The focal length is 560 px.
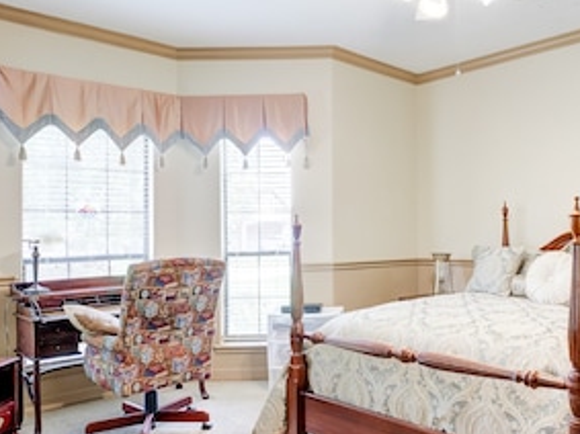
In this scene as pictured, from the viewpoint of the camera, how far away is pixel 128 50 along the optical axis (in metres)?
4.77

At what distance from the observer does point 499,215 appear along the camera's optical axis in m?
4.61

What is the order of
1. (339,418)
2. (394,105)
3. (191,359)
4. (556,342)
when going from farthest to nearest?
(394,105)
(191,359)
(339,418)
(556,342)

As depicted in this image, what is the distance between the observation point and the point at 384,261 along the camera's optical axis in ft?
16.7

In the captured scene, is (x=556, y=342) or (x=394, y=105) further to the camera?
(x=394, y=105)

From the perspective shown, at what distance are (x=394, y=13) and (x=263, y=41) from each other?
122 cm

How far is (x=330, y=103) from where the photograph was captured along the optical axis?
15.7ft

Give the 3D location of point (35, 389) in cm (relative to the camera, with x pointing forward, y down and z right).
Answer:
(366, 104, -147)

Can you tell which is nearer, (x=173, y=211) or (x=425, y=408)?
(x=425, y=408)

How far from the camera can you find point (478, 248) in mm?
4381

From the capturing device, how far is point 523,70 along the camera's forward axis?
446 centimetres

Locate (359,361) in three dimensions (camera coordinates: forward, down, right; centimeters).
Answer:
(274, 72, 36)

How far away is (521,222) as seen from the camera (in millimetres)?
4425

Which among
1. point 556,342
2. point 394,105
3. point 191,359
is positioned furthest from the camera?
point 394,105

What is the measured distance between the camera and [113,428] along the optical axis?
367cm

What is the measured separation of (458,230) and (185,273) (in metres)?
2.63

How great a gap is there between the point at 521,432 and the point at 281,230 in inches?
124

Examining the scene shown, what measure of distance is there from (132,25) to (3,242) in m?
1.79

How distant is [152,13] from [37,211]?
164 cm

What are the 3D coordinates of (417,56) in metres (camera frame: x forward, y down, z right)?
(4.86, -1.41, 1.15)

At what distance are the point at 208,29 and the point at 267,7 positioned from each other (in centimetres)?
68

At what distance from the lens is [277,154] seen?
16.2ft

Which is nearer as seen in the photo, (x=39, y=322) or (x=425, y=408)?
(x=425, y=408)
